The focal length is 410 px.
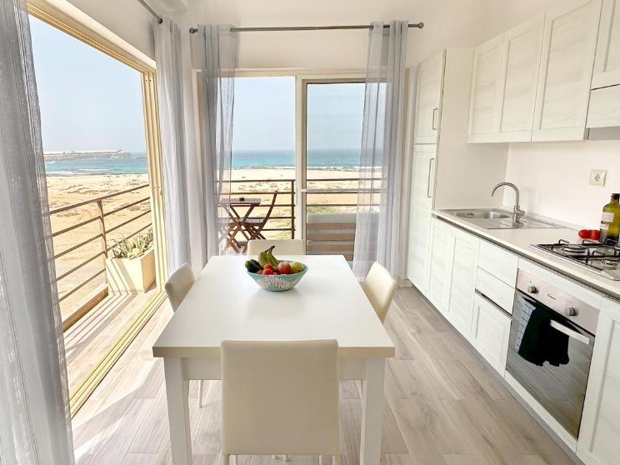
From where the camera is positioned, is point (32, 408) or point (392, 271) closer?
point (32, 408)

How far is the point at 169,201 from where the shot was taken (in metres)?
3.57

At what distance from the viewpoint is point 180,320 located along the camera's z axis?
59.4 inches

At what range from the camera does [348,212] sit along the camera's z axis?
4387 mm

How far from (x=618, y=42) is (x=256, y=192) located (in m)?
3.16

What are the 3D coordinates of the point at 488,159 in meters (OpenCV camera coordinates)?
(1.50, -0.61, 3.69)

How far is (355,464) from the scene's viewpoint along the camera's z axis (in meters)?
1.85

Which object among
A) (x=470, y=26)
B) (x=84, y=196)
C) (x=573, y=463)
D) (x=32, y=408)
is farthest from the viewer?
(x=84, y=196)

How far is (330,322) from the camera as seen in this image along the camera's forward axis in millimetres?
1549

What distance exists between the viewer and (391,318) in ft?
11.7

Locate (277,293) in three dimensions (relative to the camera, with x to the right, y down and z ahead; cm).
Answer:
(-15, 28, 186)

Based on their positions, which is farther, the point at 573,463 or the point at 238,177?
the point at 238,177

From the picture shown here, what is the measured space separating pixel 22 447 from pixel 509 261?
2443 millimetres

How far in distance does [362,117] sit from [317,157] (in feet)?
1.90

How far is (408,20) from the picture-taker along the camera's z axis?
396 centimetres

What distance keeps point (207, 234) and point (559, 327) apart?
2987 mm

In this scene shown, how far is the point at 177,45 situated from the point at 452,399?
138 inches

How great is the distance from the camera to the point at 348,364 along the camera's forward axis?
142 cm

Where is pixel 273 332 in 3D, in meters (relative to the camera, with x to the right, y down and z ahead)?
(-0.13, 0.36, 1.45)

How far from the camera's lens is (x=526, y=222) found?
122 inches

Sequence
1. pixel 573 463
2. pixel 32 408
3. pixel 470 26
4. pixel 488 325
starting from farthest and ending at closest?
pixel 470 26 > pixel 488 325 > pixel 573 463 > pixel 32 408

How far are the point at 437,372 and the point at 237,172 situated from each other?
2950mm

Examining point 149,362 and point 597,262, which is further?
point 149,362
